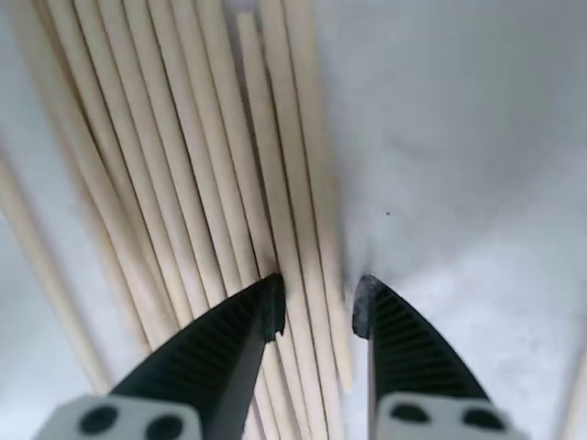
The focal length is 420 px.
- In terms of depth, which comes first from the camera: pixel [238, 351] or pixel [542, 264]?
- Pixel [238, 351]
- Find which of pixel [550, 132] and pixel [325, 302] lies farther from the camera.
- Pixel [325, 302]
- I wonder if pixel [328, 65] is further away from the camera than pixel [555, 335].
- No
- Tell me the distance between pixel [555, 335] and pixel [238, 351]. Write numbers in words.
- Thirteen centimetres
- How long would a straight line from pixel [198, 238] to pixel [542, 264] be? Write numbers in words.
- Twelve centimetres
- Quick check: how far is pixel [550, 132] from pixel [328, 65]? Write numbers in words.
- Seven centimetres
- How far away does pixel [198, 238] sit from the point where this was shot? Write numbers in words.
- Fourteen centimetres
